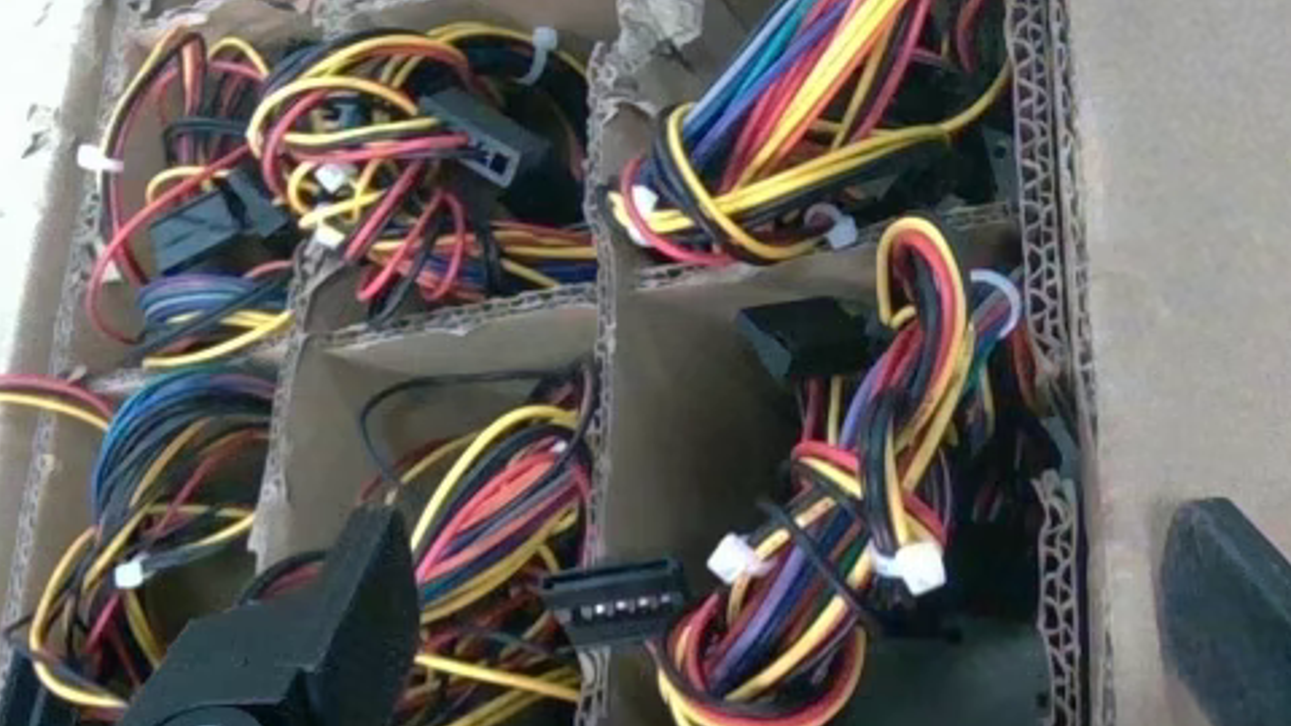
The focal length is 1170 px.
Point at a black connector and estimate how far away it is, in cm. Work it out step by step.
Position in the image: (614, 606)
Edges: (556, 613), (689, 594)
Apparent span = sqrt((689 - 556)^2 + (613 - 594)^2) = 134 px
True span ≈ 2.2 cm
Distance from the camera = focal length * true span / apparent span = 1170 * 2.2 / 134 = 19.2 cm
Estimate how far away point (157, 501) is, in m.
0.27
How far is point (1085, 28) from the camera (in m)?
0.17
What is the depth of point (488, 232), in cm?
24.2
